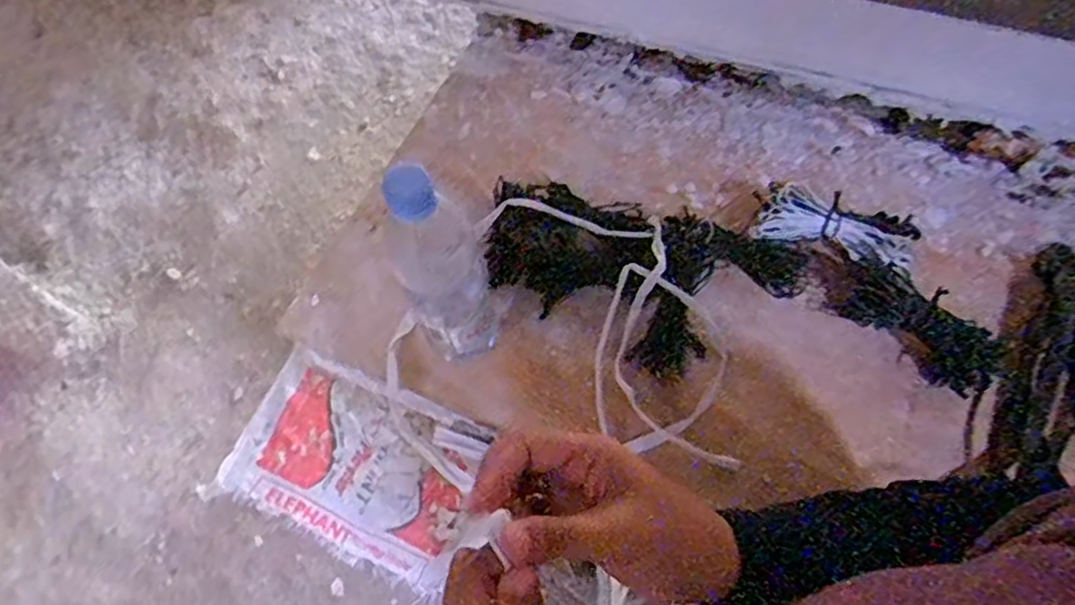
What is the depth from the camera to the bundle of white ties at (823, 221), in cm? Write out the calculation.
Opposite edges: (762, 203), (918, 237)
Real span across the line of sight: about 14.6 cm
Span in the image = sqrt((918 - 762)^2 + (237 - 203)^2) = 160 px
Focal length: about 690 px
Depth = focal length * real span / span in the image = 690 * 14.6 / 160 = 63.0 cm
